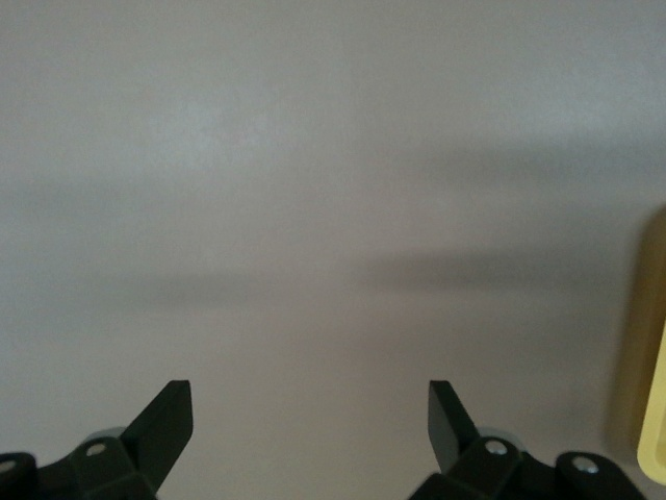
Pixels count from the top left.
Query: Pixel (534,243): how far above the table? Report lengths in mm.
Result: It's 0 mm up.
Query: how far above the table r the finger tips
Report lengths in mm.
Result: I'd estimate 209 mm.
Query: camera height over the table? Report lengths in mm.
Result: It's 351 mm up.
